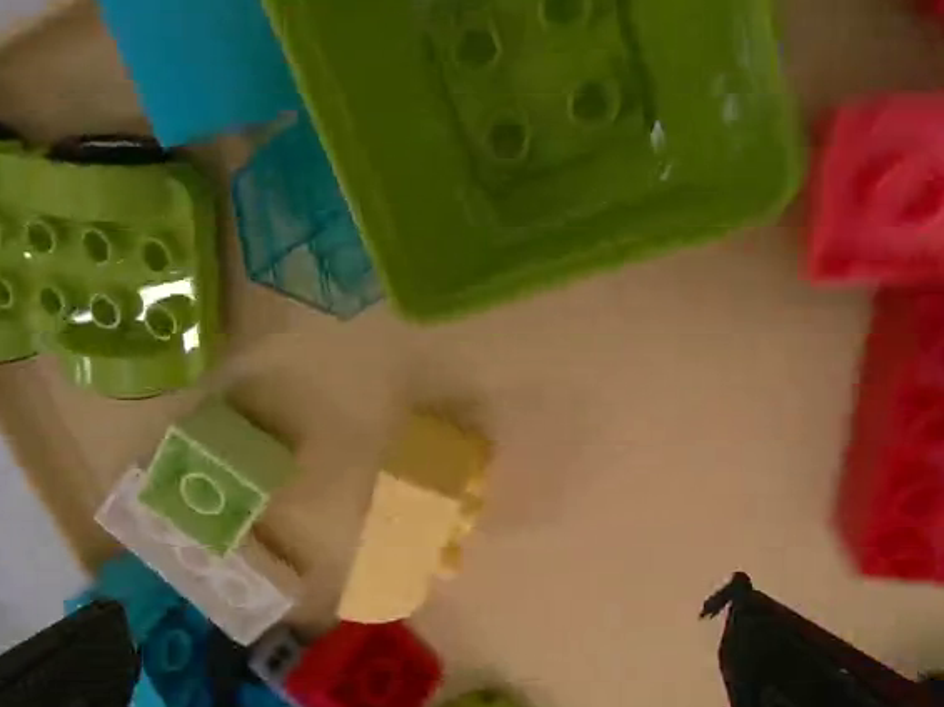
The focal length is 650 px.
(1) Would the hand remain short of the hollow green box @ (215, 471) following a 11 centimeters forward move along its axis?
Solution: No.
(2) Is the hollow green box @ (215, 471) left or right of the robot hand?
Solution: Left.
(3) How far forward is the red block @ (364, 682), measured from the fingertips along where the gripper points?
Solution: Approx. 67 millimeters.
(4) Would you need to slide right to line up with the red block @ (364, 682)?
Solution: No.
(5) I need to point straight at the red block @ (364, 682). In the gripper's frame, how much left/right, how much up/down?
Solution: Left: 19 millimeters, then down: 92 millimeters.
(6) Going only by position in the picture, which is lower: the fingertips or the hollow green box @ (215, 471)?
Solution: The fingertips.
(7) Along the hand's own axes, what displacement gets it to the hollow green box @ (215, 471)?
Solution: Left: 57 millimeters, then down: 24 millimeters, then forward: 79 millimeters.
